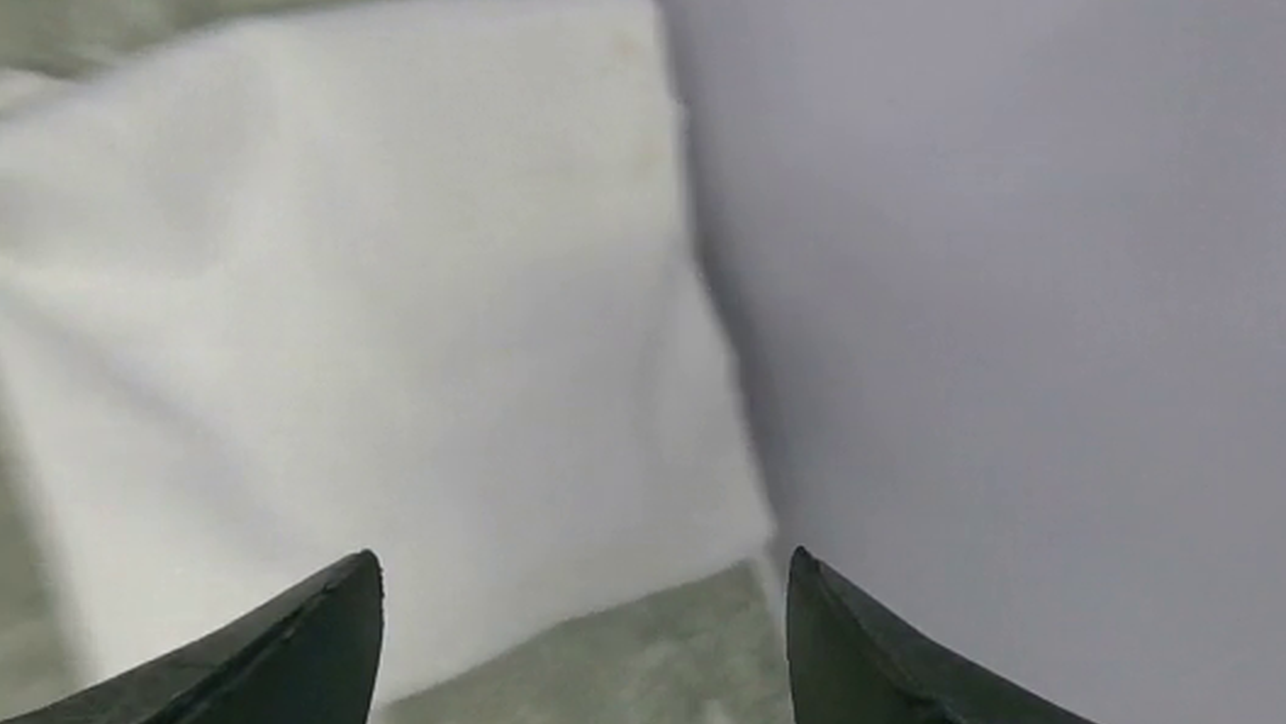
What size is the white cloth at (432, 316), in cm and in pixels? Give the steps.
True size ≈ 21.4 cm
Endpoints: (20, 466), (686, 224)
Size in the image = sqrt((686 - 20)^2 + (466 - 224)^2) = 709 px
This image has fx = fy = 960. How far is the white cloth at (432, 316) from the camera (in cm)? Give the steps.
Depth = focal length * true size / size in the image = 960 * 21.4 / 709 = 29.0 cm
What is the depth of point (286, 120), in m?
0.274
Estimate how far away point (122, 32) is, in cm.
27.8
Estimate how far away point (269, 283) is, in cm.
27.4
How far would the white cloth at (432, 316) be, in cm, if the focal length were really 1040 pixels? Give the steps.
Depth = focal length * true size / size in the image = 1040 * 21.4 / 709 = 31.4 cm
